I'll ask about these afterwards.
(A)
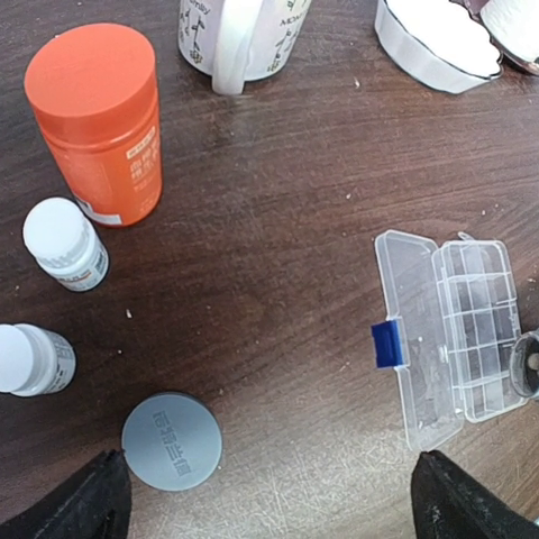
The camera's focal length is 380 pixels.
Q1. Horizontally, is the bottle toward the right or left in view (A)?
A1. left

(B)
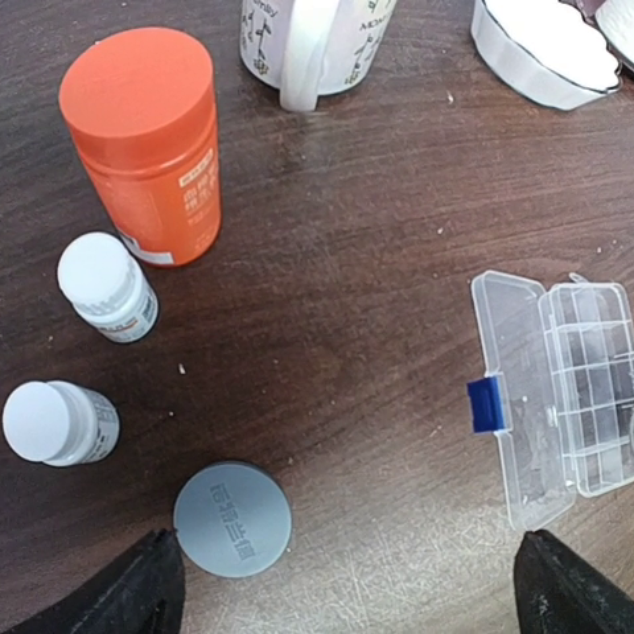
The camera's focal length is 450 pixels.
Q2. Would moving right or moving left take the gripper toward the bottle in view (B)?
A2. left

